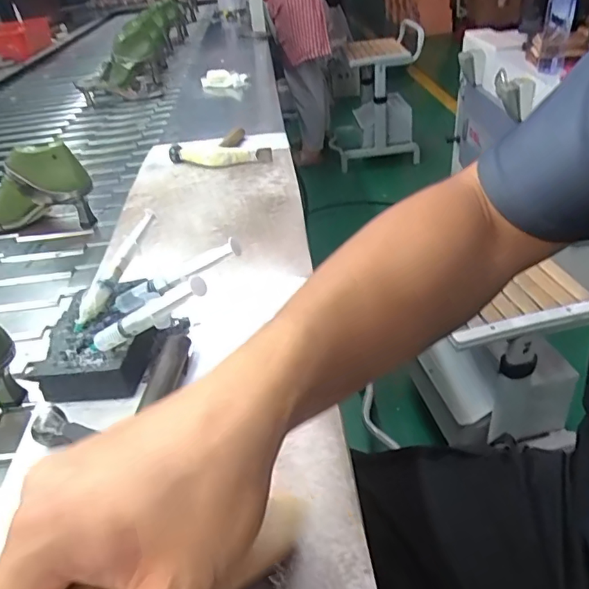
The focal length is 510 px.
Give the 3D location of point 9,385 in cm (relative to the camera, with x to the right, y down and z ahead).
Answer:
(-28.0, 8.9, 49.9)

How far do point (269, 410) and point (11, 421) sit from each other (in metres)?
0.392

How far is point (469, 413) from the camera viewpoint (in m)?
1.021

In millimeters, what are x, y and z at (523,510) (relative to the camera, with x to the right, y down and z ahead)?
(210, 198, 466)

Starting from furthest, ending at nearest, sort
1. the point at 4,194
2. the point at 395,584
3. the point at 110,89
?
1. the point at 110,89
2. the point at 4,194
3. the point at 395,584

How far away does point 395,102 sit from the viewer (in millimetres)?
2538

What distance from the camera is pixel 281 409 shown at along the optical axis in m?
0.215

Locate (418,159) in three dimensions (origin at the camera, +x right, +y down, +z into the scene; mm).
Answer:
(627, -686, 2584)

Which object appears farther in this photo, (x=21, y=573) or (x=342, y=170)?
(x=342, y=170)

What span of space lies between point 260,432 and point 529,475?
14.53 inches

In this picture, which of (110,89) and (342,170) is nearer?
(110,89)

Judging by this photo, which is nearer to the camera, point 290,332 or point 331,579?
point 290,332

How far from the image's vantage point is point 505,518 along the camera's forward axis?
0.474 meters

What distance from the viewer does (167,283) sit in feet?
1.439

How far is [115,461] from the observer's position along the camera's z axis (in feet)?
0.620

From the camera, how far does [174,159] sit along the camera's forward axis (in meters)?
0.860

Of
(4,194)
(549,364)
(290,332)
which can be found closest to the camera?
(290,332)

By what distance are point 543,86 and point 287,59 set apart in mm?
1232

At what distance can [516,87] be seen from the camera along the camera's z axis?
138.3 cm

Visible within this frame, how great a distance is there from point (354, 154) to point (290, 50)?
0.592 meters

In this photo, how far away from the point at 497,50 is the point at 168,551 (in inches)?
71.61

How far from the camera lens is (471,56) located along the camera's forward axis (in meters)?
1.698

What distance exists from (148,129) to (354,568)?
1.151 m
